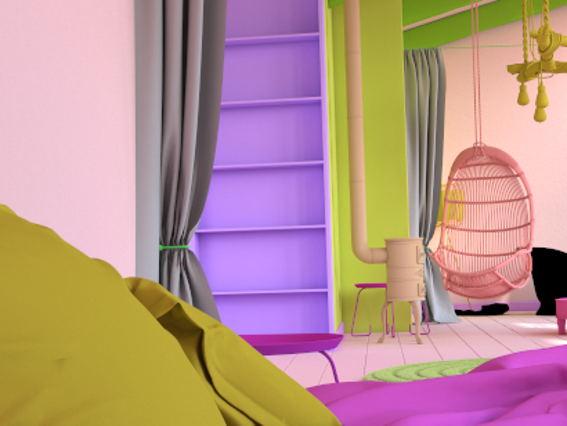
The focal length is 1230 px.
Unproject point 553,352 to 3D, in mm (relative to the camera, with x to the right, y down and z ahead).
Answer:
(612, 317, 2835)

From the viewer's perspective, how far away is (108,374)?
1.48 meters

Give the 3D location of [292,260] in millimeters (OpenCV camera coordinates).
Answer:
(65, 363, 9313)

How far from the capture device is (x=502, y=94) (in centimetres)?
1443

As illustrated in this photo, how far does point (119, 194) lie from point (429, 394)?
1.93m

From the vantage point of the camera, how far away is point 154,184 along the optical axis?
446 centimetres

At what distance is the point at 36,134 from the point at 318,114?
20.6ft

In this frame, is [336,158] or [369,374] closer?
[369,374]

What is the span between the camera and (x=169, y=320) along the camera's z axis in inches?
81.8

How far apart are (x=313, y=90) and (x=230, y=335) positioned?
7252mm

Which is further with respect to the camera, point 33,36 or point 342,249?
point 342,249

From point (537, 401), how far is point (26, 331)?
1231mm

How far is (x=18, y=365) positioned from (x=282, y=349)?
2.14 meters

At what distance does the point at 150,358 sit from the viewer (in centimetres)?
161

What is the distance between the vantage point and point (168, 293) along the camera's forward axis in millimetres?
2039

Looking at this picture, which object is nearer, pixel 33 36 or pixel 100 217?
pixel 33 36

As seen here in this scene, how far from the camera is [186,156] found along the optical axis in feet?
14.8

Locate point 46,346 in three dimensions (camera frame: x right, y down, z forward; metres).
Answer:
(-0.28, 0.16, 1.43)

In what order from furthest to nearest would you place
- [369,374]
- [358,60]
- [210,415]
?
1. [358,60]
2. [369,374]
3. [210,415]

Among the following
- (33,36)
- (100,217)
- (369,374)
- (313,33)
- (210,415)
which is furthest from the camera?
(313,33)

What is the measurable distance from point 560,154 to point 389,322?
419 centimetres

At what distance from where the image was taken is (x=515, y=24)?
14.4 metres

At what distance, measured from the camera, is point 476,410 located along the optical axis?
2.49m
